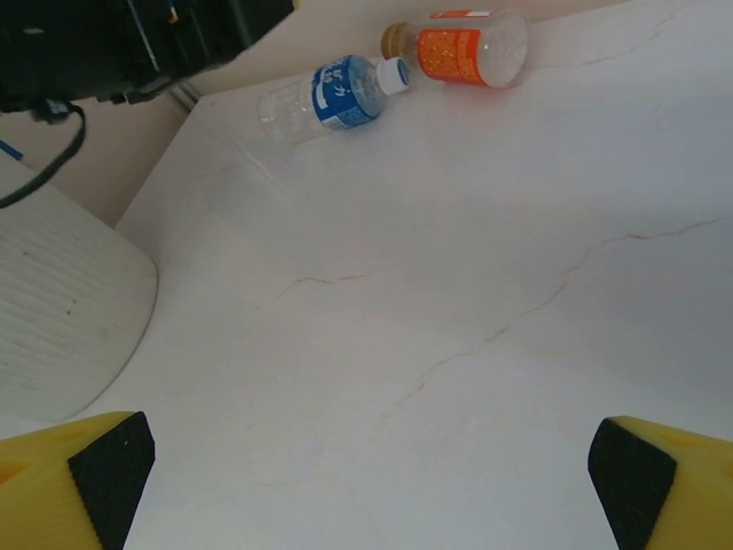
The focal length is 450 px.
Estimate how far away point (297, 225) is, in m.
0.440
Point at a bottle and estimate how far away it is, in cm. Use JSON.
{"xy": [345, 94], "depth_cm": 42.4}
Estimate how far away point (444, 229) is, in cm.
34.6
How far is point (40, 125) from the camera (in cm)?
61.6
